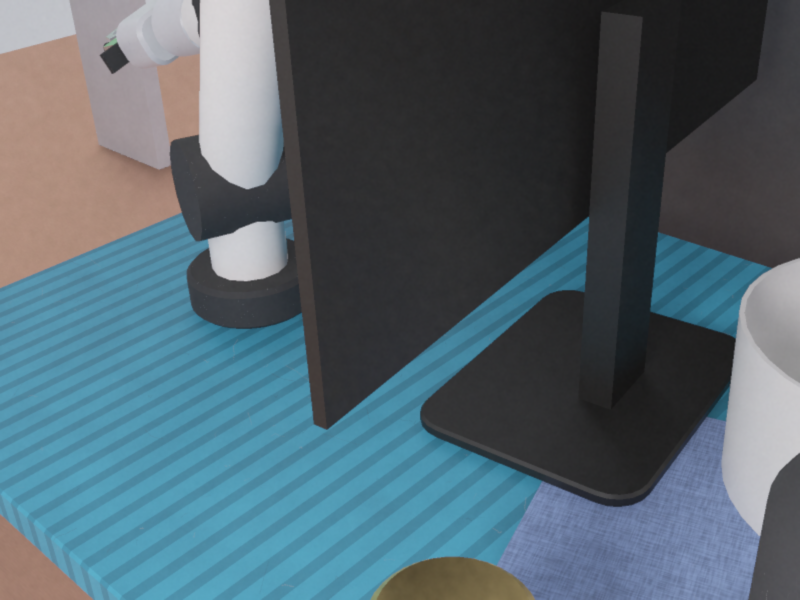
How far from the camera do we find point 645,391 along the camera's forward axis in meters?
0.709

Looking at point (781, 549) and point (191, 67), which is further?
point (191, 67)

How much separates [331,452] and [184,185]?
0.255 m

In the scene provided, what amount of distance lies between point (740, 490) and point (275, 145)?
0.406 meters

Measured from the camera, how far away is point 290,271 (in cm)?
83.4

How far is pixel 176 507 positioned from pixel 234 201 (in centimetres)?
24.7

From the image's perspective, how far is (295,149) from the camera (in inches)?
15.39

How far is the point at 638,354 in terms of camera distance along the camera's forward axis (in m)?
0.709

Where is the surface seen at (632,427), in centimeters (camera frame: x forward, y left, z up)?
(67.5, -15.6, -8.6)

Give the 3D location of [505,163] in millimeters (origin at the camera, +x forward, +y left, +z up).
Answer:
(529, -56, 72)

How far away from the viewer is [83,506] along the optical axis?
0.646 meters

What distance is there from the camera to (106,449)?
27.38 inches

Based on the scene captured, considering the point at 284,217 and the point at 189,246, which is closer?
the point at 284,217

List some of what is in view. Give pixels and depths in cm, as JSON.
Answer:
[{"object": "monitor", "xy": [485, 185], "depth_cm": 51.7}]

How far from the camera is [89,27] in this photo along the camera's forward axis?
10.989 ft

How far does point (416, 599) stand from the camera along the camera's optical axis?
42.1 centimetres

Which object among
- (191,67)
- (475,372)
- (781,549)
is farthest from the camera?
(191,67)

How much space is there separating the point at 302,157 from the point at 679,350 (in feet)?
1.466
